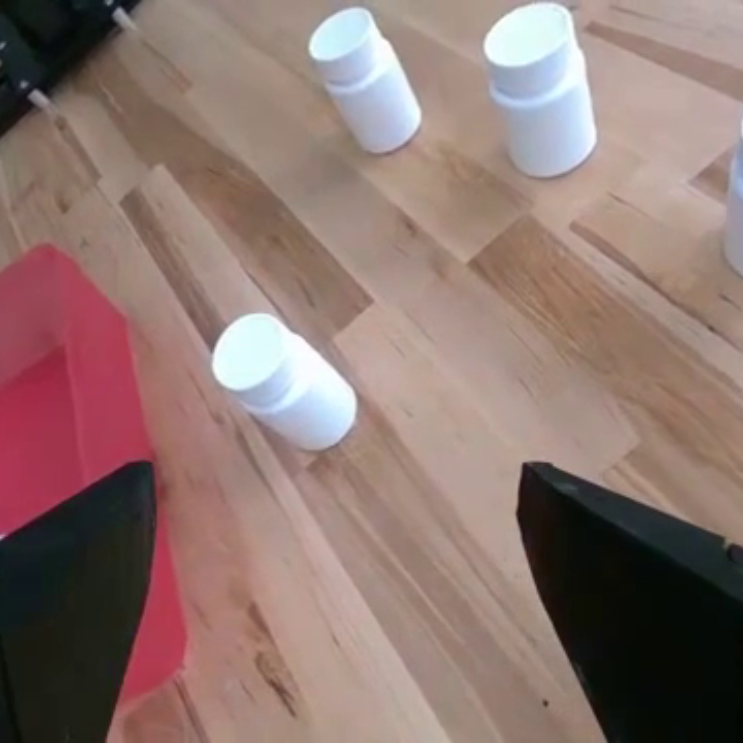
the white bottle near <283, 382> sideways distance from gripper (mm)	left 11
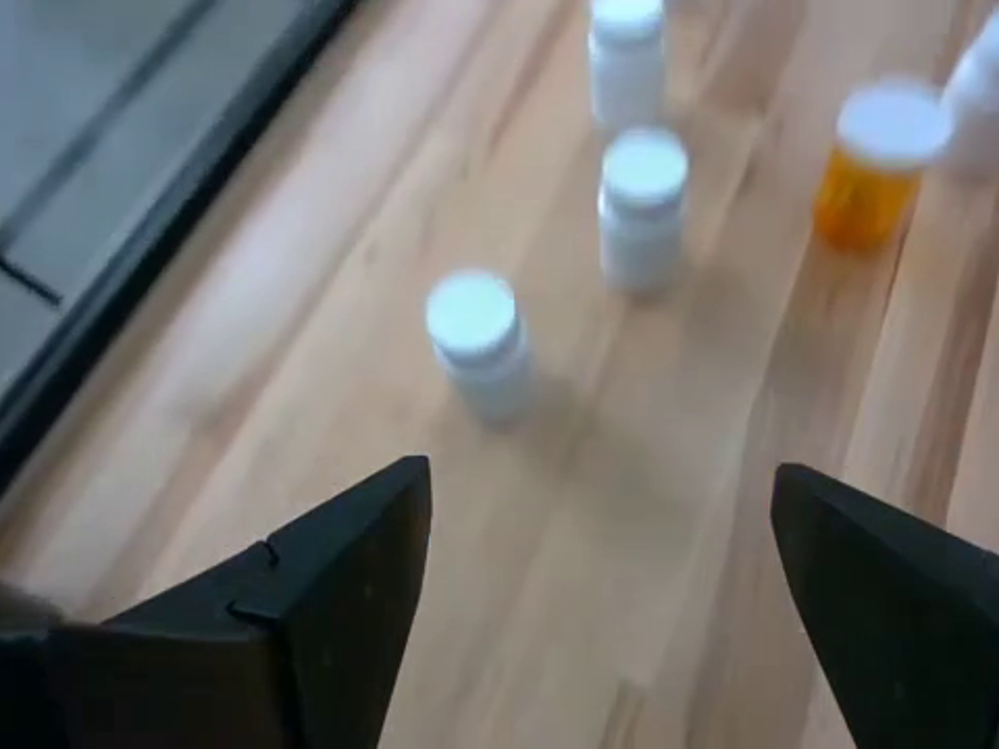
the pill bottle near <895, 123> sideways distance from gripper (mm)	right 133
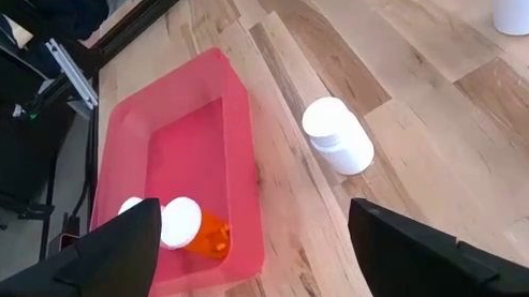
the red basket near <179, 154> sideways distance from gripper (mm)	left 73
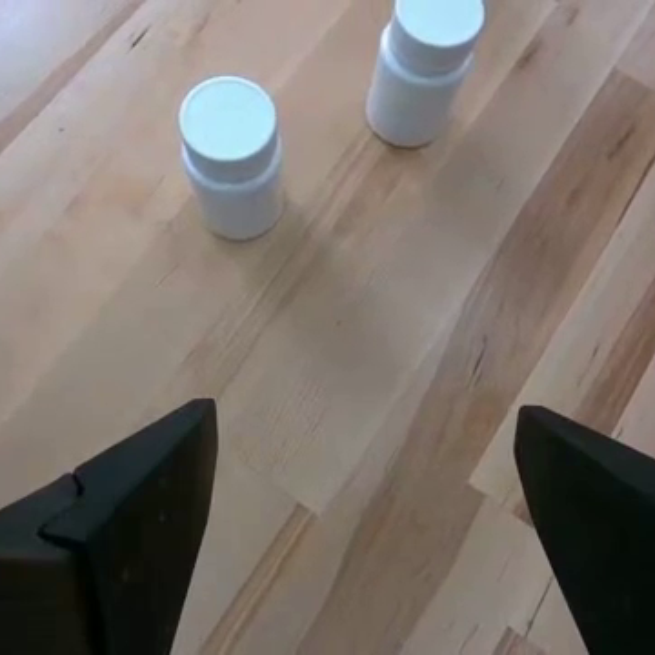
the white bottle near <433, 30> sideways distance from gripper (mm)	right 32
